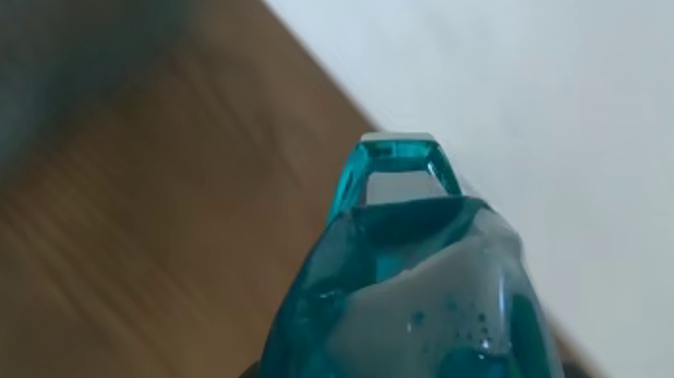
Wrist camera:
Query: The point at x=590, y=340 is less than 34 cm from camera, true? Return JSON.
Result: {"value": false}
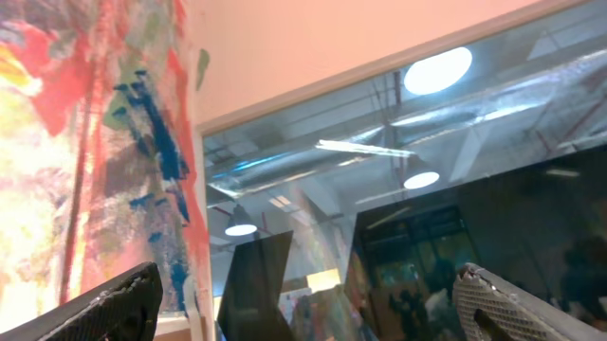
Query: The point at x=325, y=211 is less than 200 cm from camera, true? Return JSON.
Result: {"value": true}
